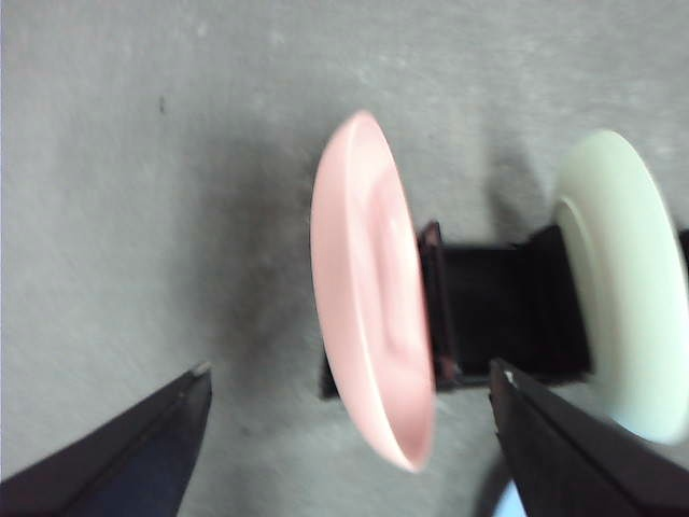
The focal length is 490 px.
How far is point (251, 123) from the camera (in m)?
0.417
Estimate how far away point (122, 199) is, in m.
0.371
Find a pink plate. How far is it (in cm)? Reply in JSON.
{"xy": [389, 282], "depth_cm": 35.4}
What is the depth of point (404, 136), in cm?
44.8
